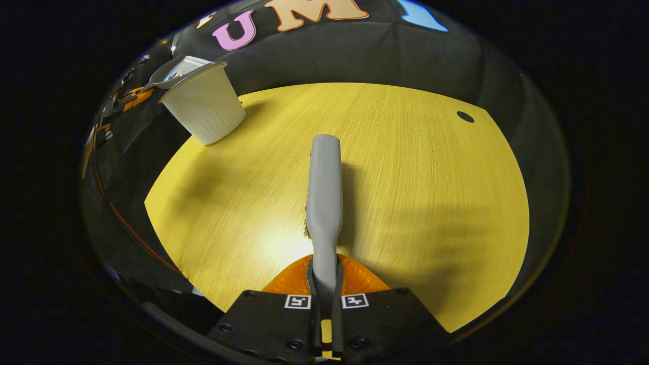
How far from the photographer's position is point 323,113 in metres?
0.253

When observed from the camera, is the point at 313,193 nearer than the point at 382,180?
Yes

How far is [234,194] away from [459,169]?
310 millimetres

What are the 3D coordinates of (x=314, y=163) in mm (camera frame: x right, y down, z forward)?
(-9, -22, 132)

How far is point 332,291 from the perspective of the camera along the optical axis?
8.8 centimetres

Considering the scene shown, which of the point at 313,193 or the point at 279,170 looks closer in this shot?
the point at 313,193

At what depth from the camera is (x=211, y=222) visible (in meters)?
0.185

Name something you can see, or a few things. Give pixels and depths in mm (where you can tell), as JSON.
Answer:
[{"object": "small grey plastic broom", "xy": [324, 193], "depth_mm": 120}, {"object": "bench", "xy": [406, 177], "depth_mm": 170}, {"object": "bin", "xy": [205, 106]}, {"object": "dustpan", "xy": [168, 73]}]

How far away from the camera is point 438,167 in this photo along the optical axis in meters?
0.168

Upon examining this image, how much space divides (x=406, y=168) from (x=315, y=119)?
168 mm

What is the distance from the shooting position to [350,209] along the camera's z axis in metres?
0.164

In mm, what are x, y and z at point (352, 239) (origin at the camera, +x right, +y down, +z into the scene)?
(26, 58, 148)

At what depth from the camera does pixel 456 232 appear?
12.7 centimetres

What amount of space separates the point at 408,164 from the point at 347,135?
3.79 inches

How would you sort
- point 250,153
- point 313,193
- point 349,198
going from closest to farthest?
point 313,193 < point 349,198 < point 250,153

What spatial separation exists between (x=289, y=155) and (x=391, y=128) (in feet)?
0.506

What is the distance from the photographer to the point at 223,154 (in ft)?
0.826

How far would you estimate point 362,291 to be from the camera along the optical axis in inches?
2.94
